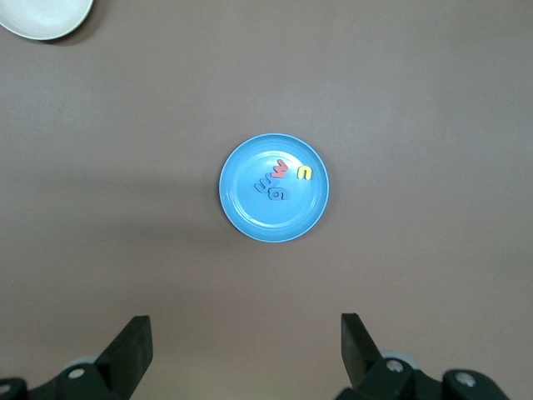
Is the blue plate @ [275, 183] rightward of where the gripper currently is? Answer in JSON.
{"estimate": true}
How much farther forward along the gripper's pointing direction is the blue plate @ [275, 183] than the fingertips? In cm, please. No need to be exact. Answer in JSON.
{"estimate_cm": 44}
